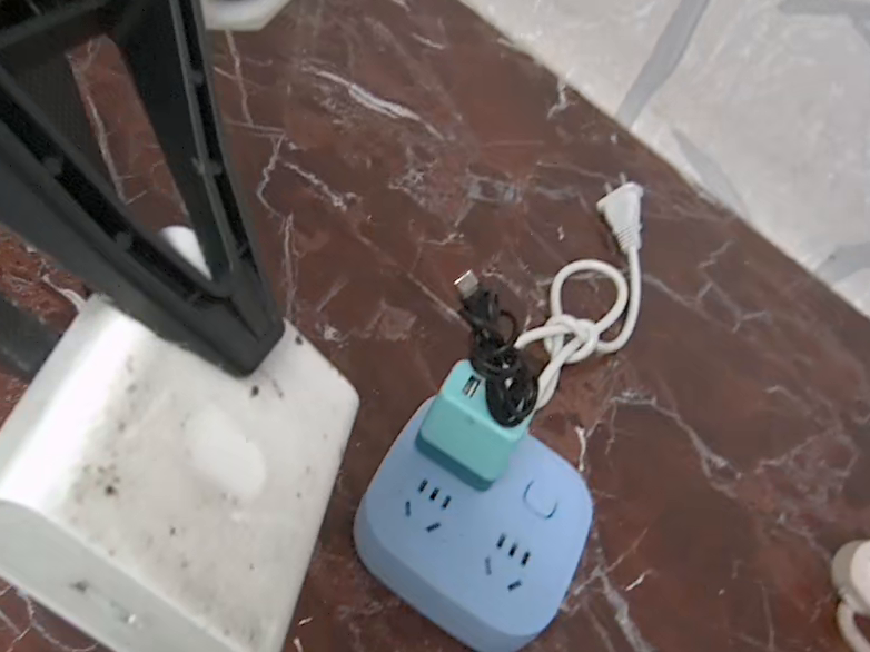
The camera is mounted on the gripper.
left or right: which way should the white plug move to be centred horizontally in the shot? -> Right.
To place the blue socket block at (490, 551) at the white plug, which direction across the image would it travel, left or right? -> Left.
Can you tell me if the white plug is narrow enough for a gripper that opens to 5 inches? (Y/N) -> Y.
